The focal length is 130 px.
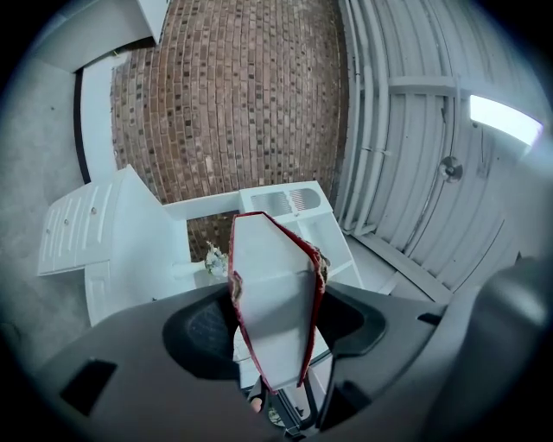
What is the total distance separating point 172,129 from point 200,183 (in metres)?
0.508

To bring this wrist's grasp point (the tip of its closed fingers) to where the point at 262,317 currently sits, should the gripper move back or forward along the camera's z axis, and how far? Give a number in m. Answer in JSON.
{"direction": "back", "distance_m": 0.048}

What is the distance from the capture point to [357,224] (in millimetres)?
1486

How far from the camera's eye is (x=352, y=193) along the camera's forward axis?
1464 millimetres

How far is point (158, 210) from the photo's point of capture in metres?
0.647

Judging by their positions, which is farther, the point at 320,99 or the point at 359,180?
the point at 359,180

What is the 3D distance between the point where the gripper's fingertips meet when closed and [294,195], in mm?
946

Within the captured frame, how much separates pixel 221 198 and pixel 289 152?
79.2 cm

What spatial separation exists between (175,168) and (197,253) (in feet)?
2.872

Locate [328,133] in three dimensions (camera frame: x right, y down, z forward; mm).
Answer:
(600, -957, 1267)

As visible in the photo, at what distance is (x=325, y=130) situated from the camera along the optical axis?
1.238m

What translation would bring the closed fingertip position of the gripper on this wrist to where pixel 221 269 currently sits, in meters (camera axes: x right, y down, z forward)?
(-0.351, 0.278, 0.654)

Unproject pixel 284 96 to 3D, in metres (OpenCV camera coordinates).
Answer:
(0.084, -1.120, 0.942)

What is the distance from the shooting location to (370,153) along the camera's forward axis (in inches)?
46.59

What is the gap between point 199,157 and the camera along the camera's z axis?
37.11 inches

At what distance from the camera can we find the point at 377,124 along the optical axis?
3.378ft

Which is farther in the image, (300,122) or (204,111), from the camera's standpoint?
(300,122)

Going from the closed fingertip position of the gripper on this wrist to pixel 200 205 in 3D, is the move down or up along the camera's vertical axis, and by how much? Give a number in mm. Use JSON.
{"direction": "up", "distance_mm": 146}

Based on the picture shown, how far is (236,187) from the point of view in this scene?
1.178m

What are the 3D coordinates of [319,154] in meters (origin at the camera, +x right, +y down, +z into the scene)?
(0.491, -0.710, 1.349)

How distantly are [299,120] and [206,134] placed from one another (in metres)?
0.862

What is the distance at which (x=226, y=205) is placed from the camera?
3.220 feet

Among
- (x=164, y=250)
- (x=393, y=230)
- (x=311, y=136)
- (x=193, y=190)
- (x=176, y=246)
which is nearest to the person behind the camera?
(x=164, y=250)

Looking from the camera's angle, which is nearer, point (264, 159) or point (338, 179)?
point (264, 159)

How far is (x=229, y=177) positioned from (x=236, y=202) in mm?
291

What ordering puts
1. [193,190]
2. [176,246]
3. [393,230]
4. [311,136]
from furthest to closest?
[393,230] > [311,136] > [193,190] > [176,246]

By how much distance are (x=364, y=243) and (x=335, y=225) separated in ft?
3.348
